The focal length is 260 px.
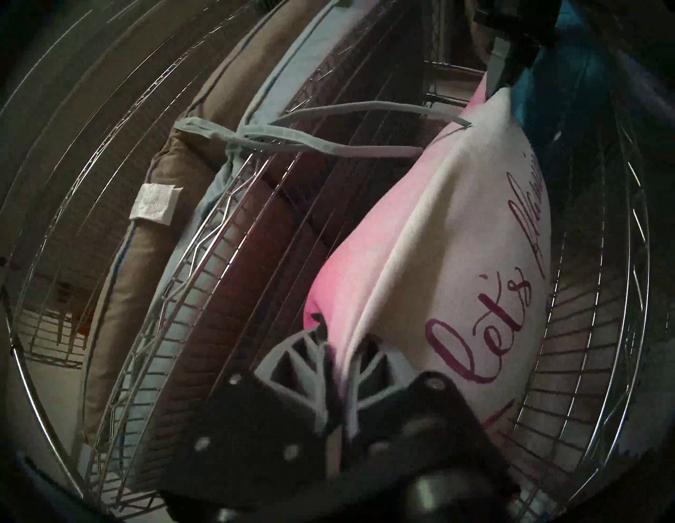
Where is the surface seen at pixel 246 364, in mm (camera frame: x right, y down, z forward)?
(-141, 167, 394)

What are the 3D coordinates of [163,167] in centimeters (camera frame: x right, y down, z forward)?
(-23.6, -12.5, 32.2)

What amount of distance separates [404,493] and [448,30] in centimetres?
116.2

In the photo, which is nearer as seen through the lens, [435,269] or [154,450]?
[435,269]

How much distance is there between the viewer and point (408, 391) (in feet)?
0.237

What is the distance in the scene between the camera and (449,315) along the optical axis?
129 mm

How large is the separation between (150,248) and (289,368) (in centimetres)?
29.2

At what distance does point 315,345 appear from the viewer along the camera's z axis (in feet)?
0.337

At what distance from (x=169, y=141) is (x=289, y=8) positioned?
339mm

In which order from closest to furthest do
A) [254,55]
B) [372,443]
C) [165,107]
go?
1. [372,443]
2. [254,55]
3. [165,107]

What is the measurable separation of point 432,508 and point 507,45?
0.364 m

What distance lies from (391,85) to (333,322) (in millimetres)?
590

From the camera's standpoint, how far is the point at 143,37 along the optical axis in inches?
20.01

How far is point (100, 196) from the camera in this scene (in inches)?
17.17

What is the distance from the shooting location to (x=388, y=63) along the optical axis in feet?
1.521

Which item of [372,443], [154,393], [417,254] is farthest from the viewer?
[154,393]

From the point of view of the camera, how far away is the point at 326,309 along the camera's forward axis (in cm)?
11.9

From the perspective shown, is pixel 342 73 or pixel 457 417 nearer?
pixel 457 417

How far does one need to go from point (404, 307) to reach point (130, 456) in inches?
13.99

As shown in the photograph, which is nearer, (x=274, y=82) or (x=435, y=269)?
(x=435, y=269)

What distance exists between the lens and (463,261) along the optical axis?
0.139 meters

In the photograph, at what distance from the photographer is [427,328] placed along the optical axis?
0.410 ft

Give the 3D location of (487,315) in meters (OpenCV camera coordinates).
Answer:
(0.084, 0.031, 0.138)
